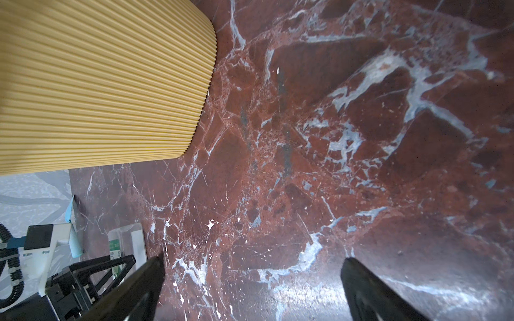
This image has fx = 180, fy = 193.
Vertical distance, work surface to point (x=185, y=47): 5 cm
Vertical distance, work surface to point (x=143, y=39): 9 cm
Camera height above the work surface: 17 cm
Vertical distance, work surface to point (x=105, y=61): 11 cm
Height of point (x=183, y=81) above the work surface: 4 cm
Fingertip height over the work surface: 9 cm
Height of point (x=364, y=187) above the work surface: 0 cm
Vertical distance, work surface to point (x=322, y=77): 0 cm
